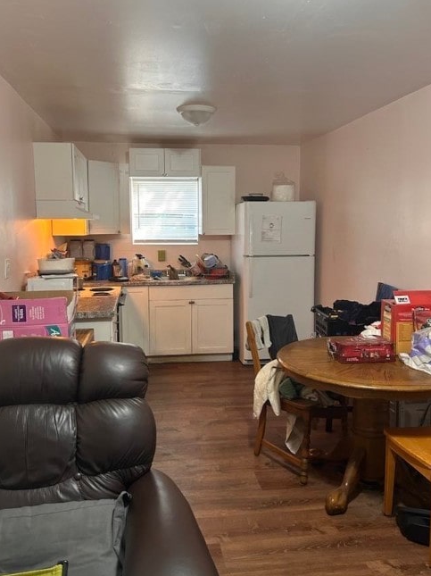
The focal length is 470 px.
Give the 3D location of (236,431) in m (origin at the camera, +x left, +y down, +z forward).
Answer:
(-0.15, 1.01, 3.36)

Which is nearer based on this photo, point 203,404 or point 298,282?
point 203,404

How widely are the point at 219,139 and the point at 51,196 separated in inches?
82.2

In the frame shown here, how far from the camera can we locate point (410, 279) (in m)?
3.31

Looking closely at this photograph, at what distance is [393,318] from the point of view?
8.53 ft

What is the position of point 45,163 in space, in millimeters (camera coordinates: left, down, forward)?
(1315, -963, 3614)

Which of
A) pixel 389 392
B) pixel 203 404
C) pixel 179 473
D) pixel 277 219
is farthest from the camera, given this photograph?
pixel 277 219

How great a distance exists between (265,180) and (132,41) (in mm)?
3290

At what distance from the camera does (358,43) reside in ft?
7.59

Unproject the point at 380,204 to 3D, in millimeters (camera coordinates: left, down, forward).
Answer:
(-1270, -640, 3651)

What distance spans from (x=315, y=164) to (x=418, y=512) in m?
3.59

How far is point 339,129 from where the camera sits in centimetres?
432

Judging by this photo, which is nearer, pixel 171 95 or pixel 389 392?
pixel 389 392

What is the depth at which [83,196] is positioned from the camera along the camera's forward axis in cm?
434

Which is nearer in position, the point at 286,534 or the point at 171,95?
the point at 286,534

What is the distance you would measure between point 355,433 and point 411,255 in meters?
1.30

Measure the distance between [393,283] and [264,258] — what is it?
1.44 m

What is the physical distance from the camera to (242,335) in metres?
4.86

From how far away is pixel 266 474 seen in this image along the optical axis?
9.19ft

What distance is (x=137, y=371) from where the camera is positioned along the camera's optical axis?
5.48 ft

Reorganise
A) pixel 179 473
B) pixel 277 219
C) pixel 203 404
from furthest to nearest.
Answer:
pixel 277 219, pixel 203 404, pixel 179 473

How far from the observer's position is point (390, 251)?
355 centimetres

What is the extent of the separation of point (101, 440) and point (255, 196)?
142 inches
